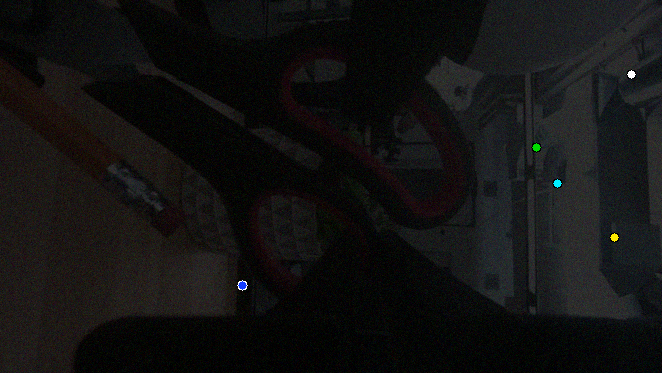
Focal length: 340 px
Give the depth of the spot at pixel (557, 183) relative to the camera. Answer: 2.87m
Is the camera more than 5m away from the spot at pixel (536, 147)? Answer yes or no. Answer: no
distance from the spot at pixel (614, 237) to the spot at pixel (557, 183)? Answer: 0.76m
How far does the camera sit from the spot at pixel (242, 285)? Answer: 0.42m
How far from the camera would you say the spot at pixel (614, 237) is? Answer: 2.20m
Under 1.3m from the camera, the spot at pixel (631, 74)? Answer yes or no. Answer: no
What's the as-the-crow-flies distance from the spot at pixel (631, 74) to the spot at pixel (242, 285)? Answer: 2.68m
